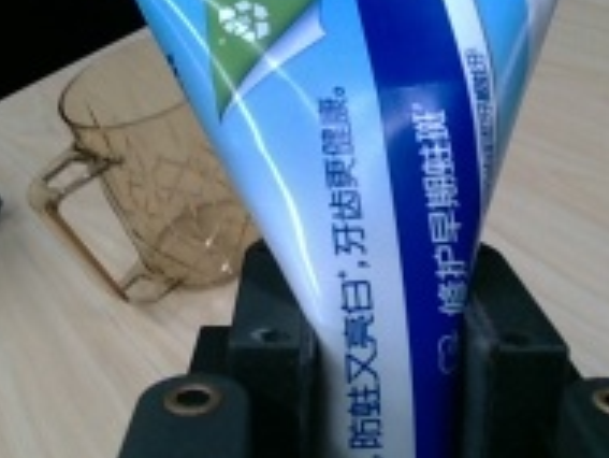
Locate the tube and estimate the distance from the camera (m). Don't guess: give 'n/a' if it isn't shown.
(375, 172), 0.081 meters

